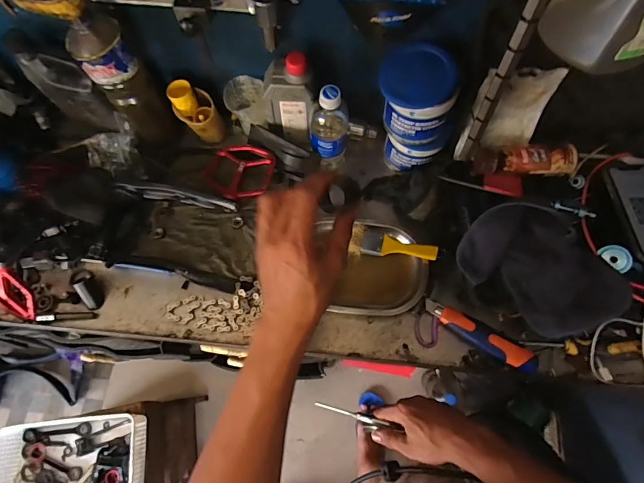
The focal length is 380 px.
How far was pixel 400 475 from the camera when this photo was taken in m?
0.727

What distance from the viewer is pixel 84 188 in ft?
2.130

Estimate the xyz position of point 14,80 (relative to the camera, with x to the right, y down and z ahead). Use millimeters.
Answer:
(-543, -284, 654)

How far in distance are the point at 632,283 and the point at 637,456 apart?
1.462 feet

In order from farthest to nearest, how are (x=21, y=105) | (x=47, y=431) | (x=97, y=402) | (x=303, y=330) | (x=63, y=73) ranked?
(x=97, y=402), (x=47, y=431), (x=21, y=105), (x=63, y=73), (x=303, y=330)

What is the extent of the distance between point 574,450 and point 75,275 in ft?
3.806

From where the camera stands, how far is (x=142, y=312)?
59.2cm

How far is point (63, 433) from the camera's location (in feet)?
3.051

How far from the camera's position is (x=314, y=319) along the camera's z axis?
1.126ft

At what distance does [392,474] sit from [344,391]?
60.1 cm

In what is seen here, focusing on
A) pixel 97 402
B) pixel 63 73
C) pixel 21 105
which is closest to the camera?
pixel 63 73

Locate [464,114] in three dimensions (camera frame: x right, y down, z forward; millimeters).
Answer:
(214, -192, 571)

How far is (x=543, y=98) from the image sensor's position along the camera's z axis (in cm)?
55.4

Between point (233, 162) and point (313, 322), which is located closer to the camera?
point (313, 322)

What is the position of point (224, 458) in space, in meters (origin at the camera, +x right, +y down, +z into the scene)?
(-0.083, 0.184, 0.317)

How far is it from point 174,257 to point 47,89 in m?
0.339

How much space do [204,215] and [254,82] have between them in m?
0.244

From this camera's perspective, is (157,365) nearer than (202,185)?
No

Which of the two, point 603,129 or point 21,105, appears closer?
point 603,129

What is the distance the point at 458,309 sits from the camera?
59.0 cm

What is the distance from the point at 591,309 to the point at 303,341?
1.338ft

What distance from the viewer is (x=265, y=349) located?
0.341 meters

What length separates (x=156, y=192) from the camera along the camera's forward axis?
639 millimetres
